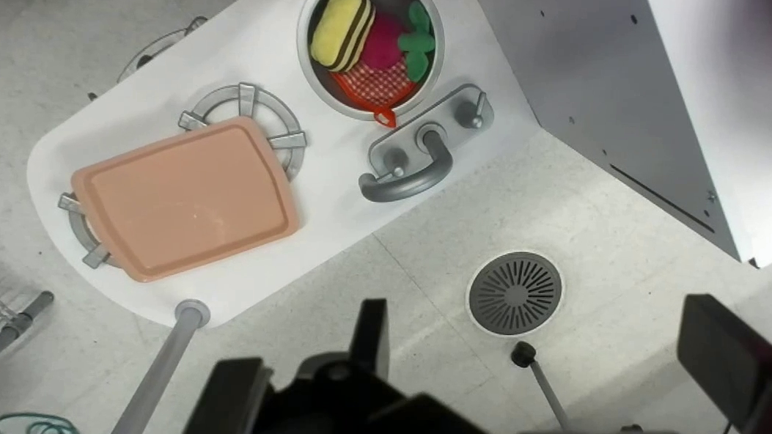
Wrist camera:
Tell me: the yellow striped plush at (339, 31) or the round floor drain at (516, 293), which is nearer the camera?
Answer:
the yellow striped plush
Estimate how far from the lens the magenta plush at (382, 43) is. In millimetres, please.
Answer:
618 millimetres
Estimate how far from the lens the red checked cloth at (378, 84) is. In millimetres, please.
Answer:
633 millimetres
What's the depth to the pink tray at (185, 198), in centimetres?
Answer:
62.0 centimetres
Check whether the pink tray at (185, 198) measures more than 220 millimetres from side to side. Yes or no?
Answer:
no
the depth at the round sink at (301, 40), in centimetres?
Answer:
58.9 centimetres
